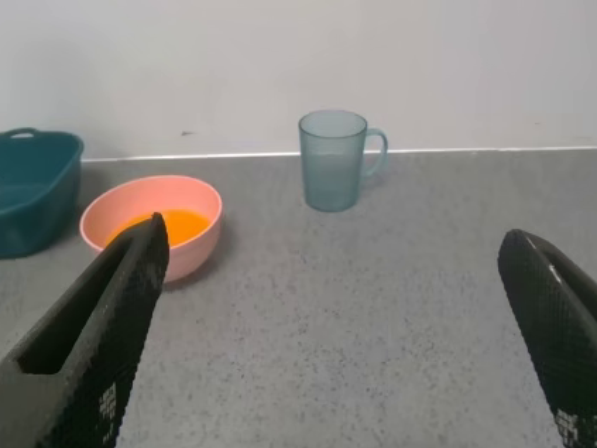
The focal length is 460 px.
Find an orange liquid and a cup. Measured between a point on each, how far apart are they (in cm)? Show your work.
Orange liquid: at (187, 224), depth: about 54.2 cm
Cup: at (323, 160), depth: about 55.0 cm
Offset in the image plane: about 17.9 cm
Depth offset = 55.0 - 54.2 = 0.8 cm
Straight-line distance = sqrt(offset in the image plane^2 + depth offset^2) = sqrt(17.9^2 + 0.8^2) = 17.9 cm
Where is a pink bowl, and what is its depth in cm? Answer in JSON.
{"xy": [148, 195], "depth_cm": 54.4}
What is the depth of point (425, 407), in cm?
38.0
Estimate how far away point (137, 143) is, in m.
0.725
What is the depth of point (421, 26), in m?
0.624
